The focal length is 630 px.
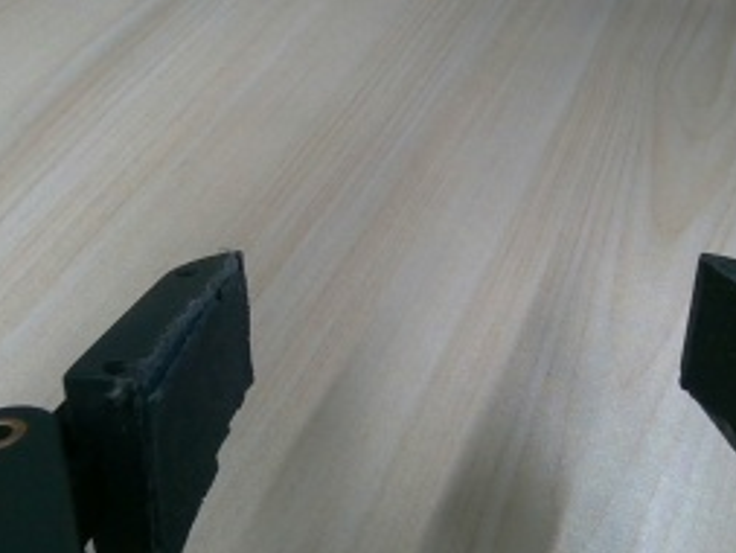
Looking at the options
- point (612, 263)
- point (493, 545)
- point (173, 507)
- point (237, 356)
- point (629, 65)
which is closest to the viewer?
point (173, 507)

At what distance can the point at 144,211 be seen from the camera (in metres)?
0.150

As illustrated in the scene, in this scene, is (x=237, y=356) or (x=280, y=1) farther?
(x=280, y=1)

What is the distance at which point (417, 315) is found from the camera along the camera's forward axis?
5.52 inches

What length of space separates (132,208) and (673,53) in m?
0.164

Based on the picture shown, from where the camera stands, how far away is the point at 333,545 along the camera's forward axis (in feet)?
0.384

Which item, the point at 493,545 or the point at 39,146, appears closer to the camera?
the point at 493,545

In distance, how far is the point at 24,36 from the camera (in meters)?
0.176

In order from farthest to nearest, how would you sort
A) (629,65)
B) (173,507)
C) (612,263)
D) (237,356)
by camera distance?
1. (629,65)
2. (612,263)
3. (237,356)
4. (173,507)

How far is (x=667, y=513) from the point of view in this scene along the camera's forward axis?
0.121m

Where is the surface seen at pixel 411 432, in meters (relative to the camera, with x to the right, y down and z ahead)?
(0.009, 0.031, 0.127)

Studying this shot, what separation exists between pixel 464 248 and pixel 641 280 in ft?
0.142

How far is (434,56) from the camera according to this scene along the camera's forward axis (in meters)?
0.180

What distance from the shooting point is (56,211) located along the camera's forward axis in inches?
5.87

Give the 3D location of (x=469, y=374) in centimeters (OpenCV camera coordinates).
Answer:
(2.2, 2.1, 13.4)

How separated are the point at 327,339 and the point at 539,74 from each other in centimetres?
10.3

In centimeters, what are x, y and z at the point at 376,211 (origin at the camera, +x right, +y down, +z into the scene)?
(0.2, -1.6, 15.3)

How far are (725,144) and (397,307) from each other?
10.8cm

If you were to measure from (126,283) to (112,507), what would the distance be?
0.265 feet

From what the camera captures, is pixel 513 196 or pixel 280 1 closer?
pixel 513 196

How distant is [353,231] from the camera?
0.493 ft

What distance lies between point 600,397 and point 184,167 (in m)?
0.111

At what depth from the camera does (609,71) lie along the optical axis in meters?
0.182
